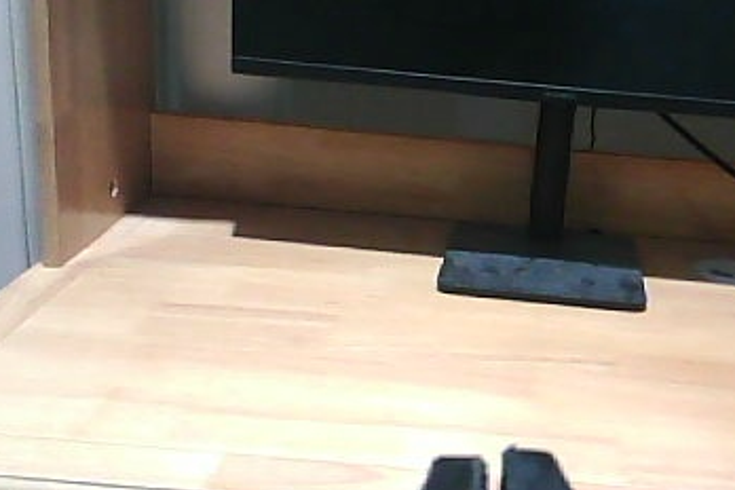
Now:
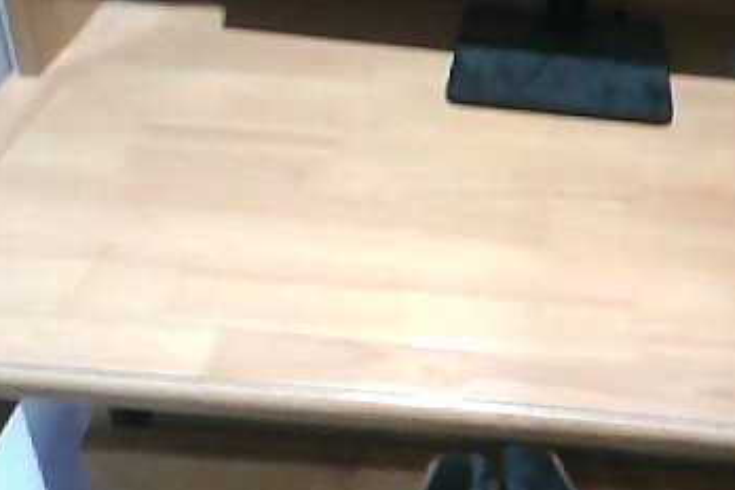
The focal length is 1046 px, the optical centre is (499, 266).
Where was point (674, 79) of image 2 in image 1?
[647, 279]
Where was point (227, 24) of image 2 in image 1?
[236, 233]
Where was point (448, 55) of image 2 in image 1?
[438, 259]
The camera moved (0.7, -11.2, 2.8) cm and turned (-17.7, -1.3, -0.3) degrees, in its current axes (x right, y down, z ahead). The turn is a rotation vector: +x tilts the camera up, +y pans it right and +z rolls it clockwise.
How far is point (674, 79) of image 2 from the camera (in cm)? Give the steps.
Match in image 1: (647, 279)
Lens distortion: small
With the camera's turn undone = (647, 279) rotated by (17.7, 1.3, 0.3) degrees = (680, -53)
Disparity in y = -53 - 79 = -132 px
Pixels from centre = -53 - 266 = -319 px
Depth = (focal length · move down - pixels from centre · move ahead) / disparity = (1046 · (-11.2) - (-319) · 2.8) / (-132) = (-11715.2 - (-893.2)) / (-132) = -10822 / (-132) = 82.0 cm
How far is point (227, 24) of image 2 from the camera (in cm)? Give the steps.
Match in image 1: (236, 233)
Lens distortion: small
With the camera's turn undone = (236, 233) rotated by (17.7, 1.3, 0.3) degrees = (247, -105)
Disparity in y = -105 - 24 = -129 px
Pixels from centre = -105 - 266 = -371 px
Depth = (focal length · move down - pixels from centre · move ahead) / disparity = (1046 · (-11.2) - (-371) · 2.8) / (-129) = (-11715.2 - (-1038.8)) / (-129) = -10676.4 / (-129) = 82.8 cm
